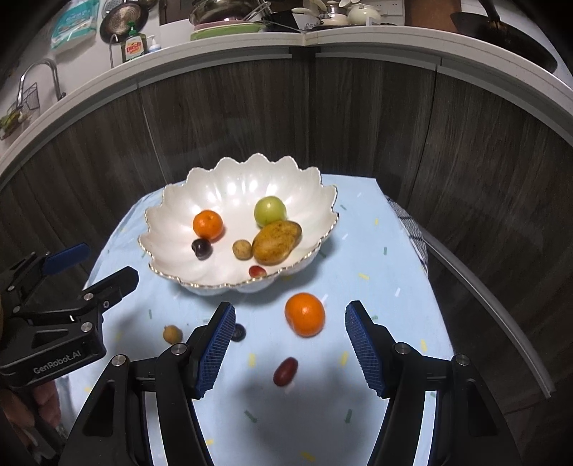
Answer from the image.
**Point [437, 179] vs point [393, 307], which is nearer the lens?**
Point [393, 307].

**Point [156, 321] vs point [345, 229], which is nearer the lens?**
Point [156, 321].

**Point [158, 135] vs point [376, 285], which is nearer the lens?**
Point [376, 285].

